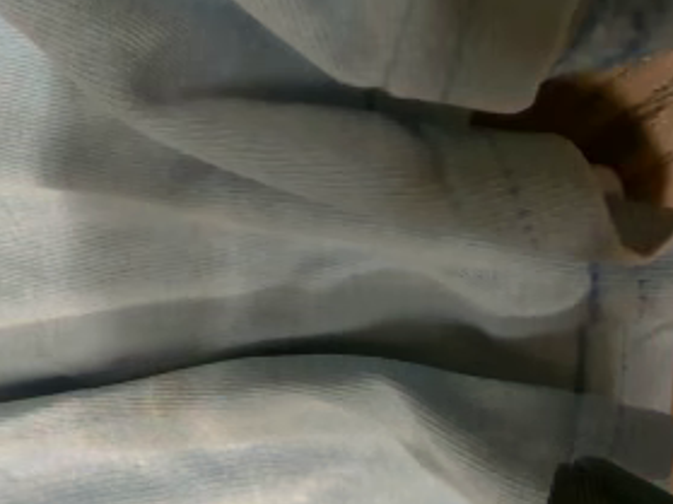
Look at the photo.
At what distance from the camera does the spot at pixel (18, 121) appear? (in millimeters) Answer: About 124 millimeters.
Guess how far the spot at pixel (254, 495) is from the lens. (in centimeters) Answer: It's 15.9 centimeters away.
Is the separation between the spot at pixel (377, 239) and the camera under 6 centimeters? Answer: No
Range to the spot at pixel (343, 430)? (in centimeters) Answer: About 14.6 centimeters.
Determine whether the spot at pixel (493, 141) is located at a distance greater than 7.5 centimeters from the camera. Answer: Yes
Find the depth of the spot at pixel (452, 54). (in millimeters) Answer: Maybe 107 millimeters.
